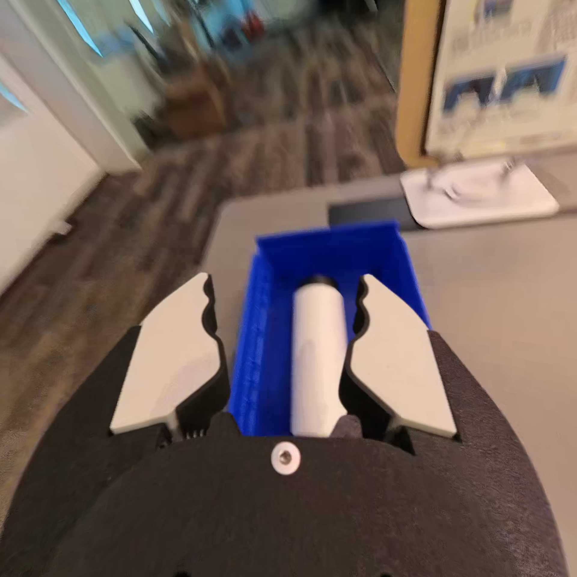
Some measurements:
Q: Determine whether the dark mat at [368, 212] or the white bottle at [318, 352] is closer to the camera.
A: The white bottle, by the look of it.
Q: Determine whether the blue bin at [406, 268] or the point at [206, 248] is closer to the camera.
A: The blue bin at [406, 268], by the look of it.
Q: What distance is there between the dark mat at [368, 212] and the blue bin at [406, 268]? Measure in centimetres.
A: Looks like 23.9cm.
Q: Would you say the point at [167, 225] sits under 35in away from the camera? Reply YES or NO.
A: NO
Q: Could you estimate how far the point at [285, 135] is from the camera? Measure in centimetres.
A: Estimated at 234.9cm.
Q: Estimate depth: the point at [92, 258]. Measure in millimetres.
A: About 1899mm.
